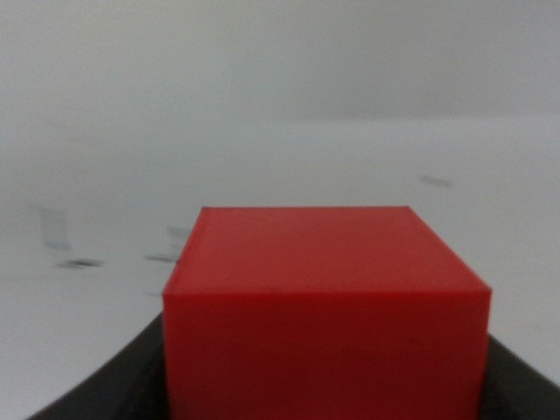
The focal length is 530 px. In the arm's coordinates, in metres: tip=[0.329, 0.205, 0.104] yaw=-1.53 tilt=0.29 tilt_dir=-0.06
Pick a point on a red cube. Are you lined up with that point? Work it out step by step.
Red cube: pixel (326, 308)
Where the gripper would land: (304, 354)
Error right in the picture ~ 0.001 m
Error up in the picture ~ 0.019 m
Picture right, in the arm's axes = (cos(yaw), sin(yaw)) = (cos(-1.53), sin(-1.53)) = (0.041, -0.999)
Picture up, in the arm's axes = (-sin(yaw), cos(yaw)) = (0.999, 0.041)
Move = error right * picture right + error up * picture up = 0.001 * (0.041, -0.999) + 0.019 * (0.999, 0.041) = (0.019, 0.000) m
New position = tip + move = (0.329, 0.205) + (0.019, 0.000) = (0.348, 0.205) m
Length of the move = sqrt(0.019**2 + 0.000**2) = 0.019 m
Lined up (within 0.02 m)? 0.019 < 0.02, so yes
